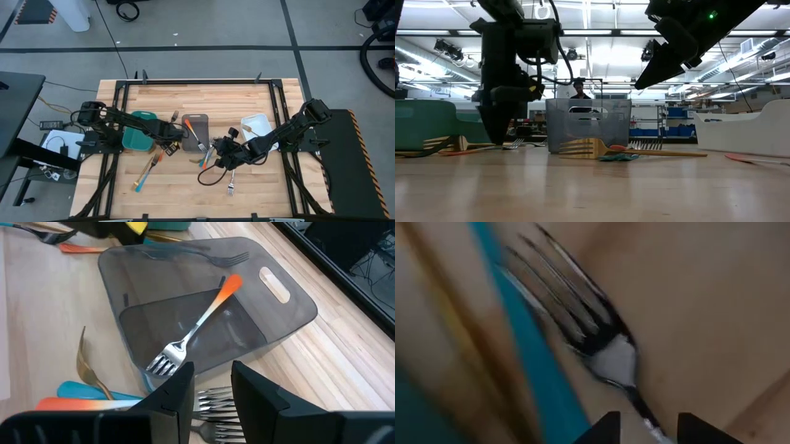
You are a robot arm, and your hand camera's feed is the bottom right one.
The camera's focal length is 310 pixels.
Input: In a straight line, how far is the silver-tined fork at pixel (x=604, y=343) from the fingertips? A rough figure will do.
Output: 3 centimeters in a straight line.
